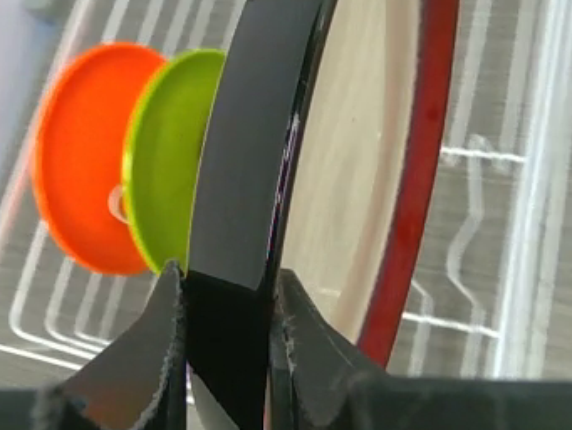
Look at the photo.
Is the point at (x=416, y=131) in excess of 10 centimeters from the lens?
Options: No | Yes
Yes
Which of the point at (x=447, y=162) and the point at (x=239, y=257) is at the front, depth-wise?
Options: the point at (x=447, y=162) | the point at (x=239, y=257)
the point at (x=239, y=257)
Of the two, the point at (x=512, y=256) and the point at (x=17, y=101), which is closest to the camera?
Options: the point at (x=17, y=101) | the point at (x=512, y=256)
the point at (x=512, y=256)
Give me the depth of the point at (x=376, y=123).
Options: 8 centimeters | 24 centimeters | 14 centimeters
24 centimeters
